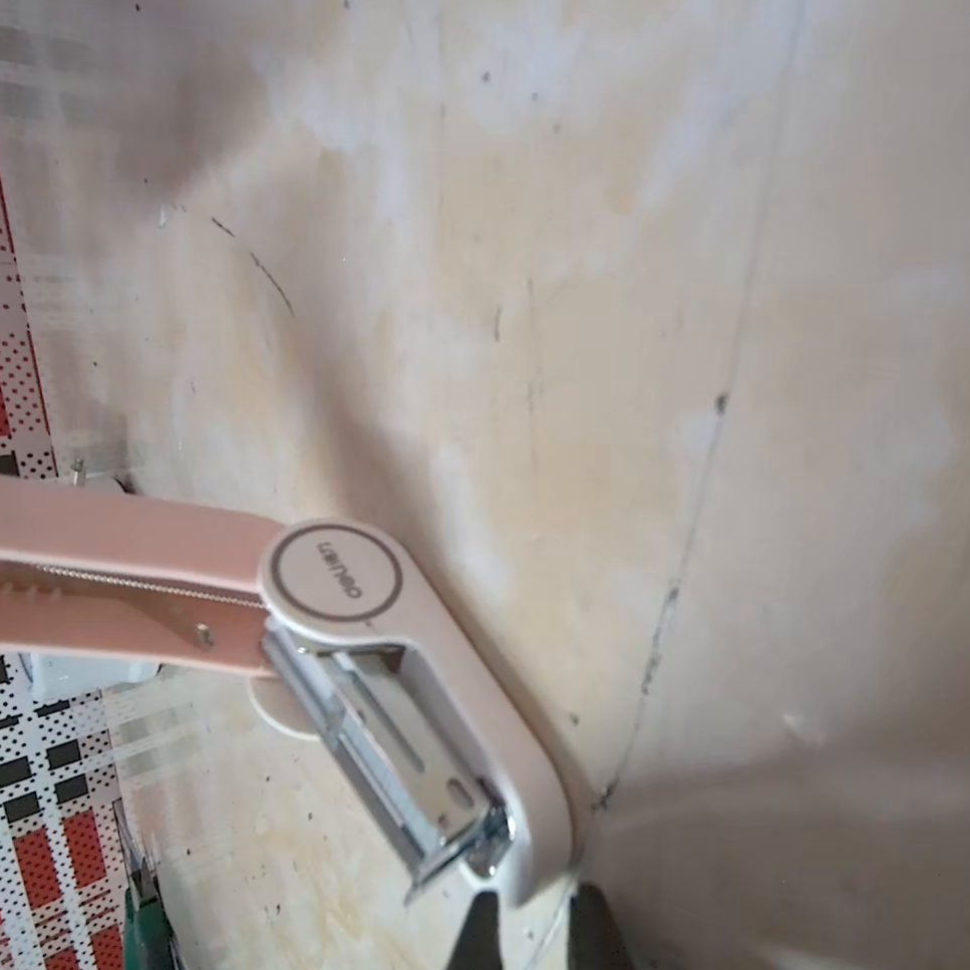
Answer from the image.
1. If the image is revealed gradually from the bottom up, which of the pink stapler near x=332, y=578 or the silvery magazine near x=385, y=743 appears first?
the silvery magazine
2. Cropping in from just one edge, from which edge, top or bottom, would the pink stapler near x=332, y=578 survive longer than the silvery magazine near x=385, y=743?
bottom
